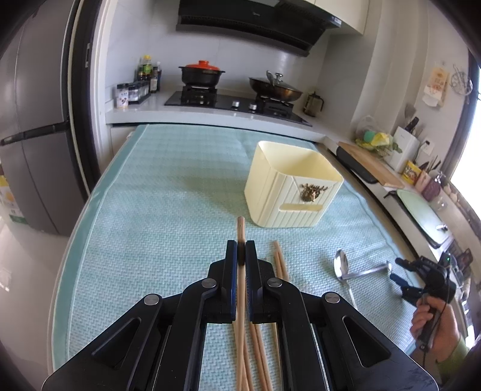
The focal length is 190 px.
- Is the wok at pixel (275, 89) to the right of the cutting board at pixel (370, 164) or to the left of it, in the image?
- Left
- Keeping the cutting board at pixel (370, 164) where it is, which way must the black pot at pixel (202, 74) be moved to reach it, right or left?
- Right
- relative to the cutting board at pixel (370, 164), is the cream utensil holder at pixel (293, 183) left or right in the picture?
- Left
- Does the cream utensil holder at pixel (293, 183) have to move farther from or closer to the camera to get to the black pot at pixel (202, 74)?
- Farther
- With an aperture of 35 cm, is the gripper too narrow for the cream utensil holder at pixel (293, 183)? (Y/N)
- N
